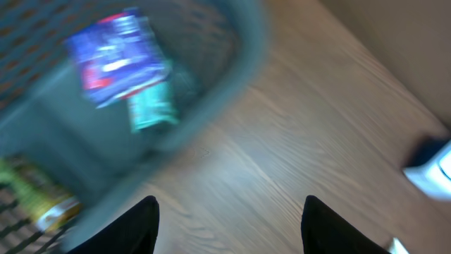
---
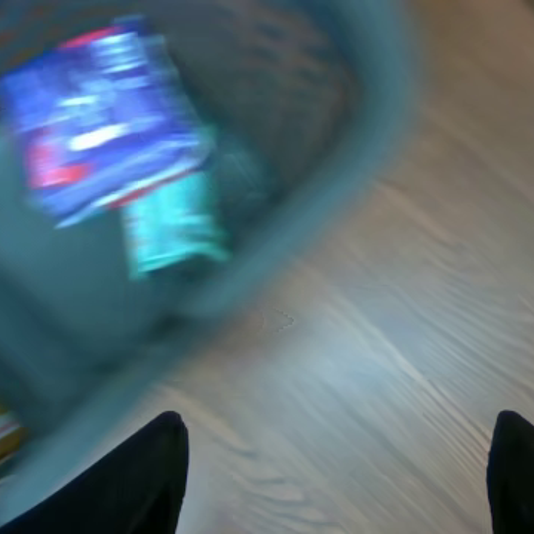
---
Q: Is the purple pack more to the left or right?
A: left
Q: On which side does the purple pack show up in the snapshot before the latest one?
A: left
